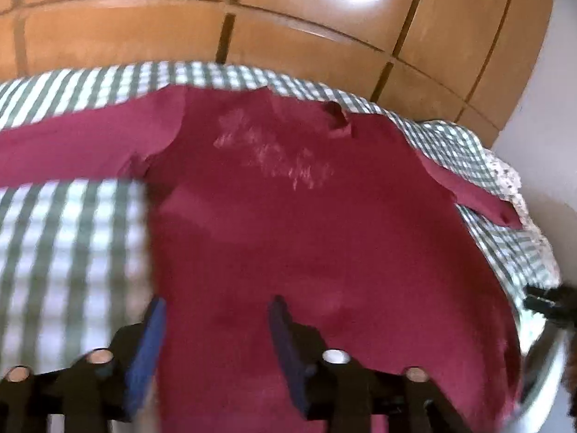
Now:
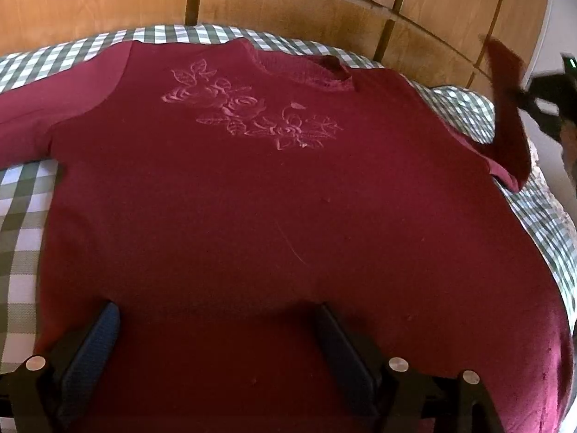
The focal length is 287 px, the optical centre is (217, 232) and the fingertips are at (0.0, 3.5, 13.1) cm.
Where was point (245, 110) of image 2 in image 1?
[273, 155]
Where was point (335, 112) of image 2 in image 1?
[335, 156]
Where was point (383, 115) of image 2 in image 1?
[368, 157]
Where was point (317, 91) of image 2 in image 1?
[322, 138]
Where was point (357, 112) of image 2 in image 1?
[353, 155]
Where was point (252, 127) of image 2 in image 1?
[278, 168]
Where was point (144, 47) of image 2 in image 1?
[195, 92]
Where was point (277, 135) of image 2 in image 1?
[294, 176]
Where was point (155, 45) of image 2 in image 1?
[202, 90]
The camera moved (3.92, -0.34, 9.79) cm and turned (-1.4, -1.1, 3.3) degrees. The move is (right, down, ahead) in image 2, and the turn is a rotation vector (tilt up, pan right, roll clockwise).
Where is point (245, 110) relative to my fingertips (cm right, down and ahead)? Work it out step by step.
Match in image 1: (273, 155)
Lens distortion: too large to triangulate
Depth ≈ 19.1 cm
Right of the camera ≈ 2.0 cm
Down from the camera ≈ -8.7 cm
From the fingertips = (right, down, depth) − fingertips = (2.0, -8.7, 19.1) − (0.0, 3.5, 13.1) = (2.0, -12.2, 6.0) cm
Would the fingertips close on that exact spot? no
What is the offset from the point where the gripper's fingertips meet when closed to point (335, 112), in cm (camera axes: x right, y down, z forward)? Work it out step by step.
Match in image 1: (335, 156)
Lens distortion: too large to triangulate
Depth ≈ 21.2 cm
Right of the camera ≈ 9.9 cm
Down from the camera ≈ -10.2 cm
From the fingertips = (right, down, depth) − fingertips = (9.9, -10.2, 21.2) − (0.0, 3.5, 13.1) = (9.9, -13.7, 8.1) cm
Would the fingertips close on that exact spot? no
